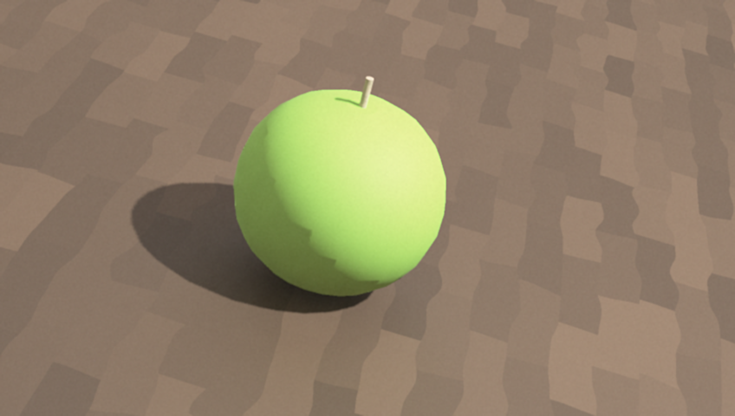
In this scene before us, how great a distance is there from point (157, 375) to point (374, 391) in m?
0.07

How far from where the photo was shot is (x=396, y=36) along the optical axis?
66.6 centimetres

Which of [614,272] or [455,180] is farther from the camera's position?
[455,180]

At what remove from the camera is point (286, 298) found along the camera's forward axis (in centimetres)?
45.0

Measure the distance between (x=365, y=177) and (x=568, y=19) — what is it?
0.36 metres

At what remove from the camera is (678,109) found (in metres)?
0.67

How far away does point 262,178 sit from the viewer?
1.402 ft

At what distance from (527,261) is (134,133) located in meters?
0.16

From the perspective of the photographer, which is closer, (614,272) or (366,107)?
(366,107)

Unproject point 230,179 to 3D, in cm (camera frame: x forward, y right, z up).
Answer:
(50.8, -5.1, 1.1)

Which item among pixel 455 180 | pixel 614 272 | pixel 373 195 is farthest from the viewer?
pixel 455 180

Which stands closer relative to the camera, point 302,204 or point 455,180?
point 302,204

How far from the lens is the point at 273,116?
0.44m

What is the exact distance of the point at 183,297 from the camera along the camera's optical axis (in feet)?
1.43

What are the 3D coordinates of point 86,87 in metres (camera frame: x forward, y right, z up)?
(0.544, -0.112, 0.048)

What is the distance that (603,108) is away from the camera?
2.134 ft

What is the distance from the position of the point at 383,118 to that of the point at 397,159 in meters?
0.02

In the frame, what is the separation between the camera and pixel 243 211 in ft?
1.43

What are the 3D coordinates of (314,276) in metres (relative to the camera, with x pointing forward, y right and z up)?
(0.432, -0.017, -0.022)

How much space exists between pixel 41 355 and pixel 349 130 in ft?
0.38

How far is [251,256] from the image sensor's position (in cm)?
46.6

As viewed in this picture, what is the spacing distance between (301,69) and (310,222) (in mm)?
198

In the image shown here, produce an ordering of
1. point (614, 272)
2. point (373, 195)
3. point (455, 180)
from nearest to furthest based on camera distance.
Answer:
1. point (373, 195)
2. point (614, 272)
3. point (455, 180)
